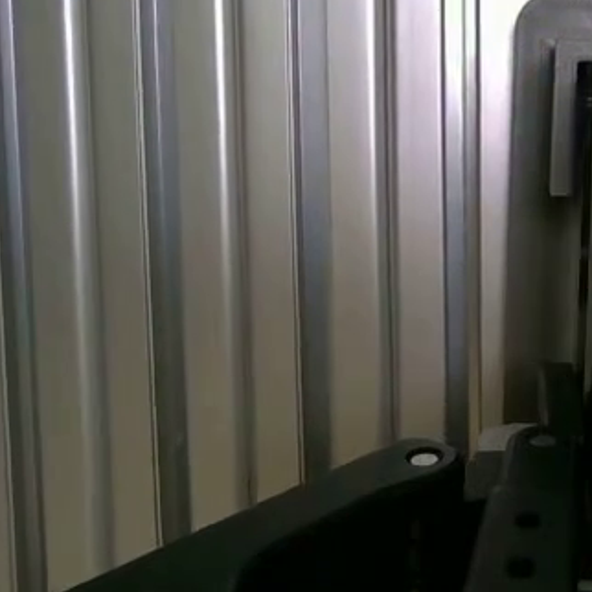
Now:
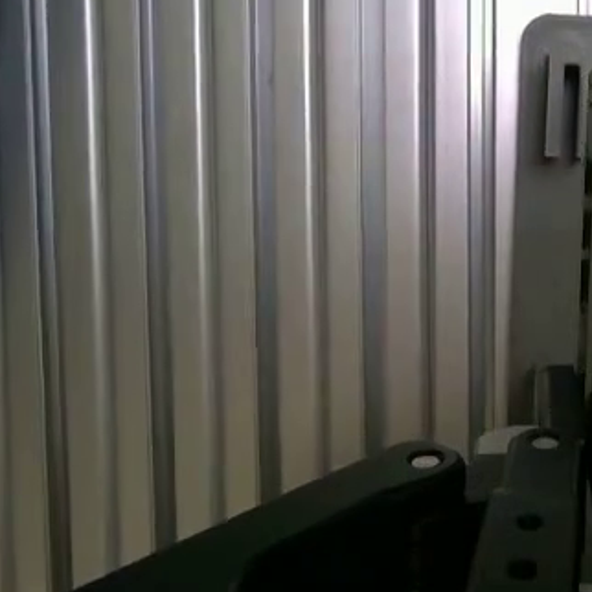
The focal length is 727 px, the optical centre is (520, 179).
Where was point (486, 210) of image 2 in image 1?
[468, 260]
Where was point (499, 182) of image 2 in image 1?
[485, 223]
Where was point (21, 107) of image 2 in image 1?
out of view
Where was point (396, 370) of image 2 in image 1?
hidden
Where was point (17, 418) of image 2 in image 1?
out of view
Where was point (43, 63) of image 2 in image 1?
out of view
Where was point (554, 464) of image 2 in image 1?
on the gripper
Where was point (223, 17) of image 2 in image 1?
out of view
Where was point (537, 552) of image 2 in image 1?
on the gripper
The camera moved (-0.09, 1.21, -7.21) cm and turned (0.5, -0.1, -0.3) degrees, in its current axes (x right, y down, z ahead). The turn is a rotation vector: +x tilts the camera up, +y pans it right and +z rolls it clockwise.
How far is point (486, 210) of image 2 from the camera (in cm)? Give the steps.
Same point in image 1: (468, 260)
Lens distortion: small
With the camera's turn undone = (468, 260) rotated by (-0.5, 0.1, 0.3) degrees = (469, 266)
Disparity in y = 266 - 210 = 56 px
Pixels from centre = 266 - 179 = 87 px
Depth = (focal length * move down - pixels from centre * move ahead) / disparity = (727 * 1.21 - 87 * (-7.21)) / 56 = (879.67 - (-627.27)) / 56 = 1506.94 / 56 = 26.9 cm
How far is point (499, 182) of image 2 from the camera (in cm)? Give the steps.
Same point in image 1: (485, 223)
Lens distortion: small
With the camera's turn undone = (485, 223) rotated by (-0.5, 0.1, 0.3) degrees = (486, 229)
Disparity in y = 229 - 182 = 47 px
Pixels from centre = 229 - 179 = 50 px
Depth = (focal length * move down - pixels from centre * move ahead) / disparity = (727 * 1.21 - 50 * (-7.21)) / 47 = (879.67 - (-360.5)) / 47 = 1240.17 / 47 = 26.4 cm
